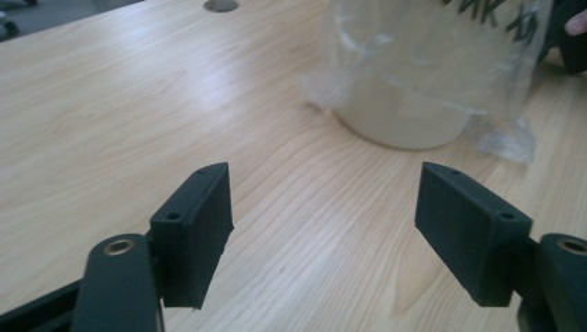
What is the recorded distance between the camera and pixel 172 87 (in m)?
0.299

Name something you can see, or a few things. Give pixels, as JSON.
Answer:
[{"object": "clear plastic bag", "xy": [443, 62]}]

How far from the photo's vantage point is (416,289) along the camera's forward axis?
0.183 meters

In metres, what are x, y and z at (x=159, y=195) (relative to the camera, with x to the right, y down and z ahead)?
(-0.097, 0.021, 0.216)

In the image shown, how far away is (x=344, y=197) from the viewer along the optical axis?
0.223 m

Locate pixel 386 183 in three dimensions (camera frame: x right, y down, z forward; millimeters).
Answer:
(73, 13, 234)

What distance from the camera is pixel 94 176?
225 mm

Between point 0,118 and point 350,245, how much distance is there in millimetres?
314

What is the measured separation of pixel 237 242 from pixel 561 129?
1.063 ft

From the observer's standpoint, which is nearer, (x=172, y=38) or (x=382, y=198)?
(x=382, y=198)

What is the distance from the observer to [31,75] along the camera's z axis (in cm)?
30.4

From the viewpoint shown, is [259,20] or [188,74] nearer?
[188,74]

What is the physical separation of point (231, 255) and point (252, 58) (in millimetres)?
235

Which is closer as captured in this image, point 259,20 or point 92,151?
point 92,151

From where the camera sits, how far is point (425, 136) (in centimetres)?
24.1

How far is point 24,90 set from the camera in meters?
0.287

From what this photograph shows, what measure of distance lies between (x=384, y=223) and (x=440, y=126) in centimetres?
9.1

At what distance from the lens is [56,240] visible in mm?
191
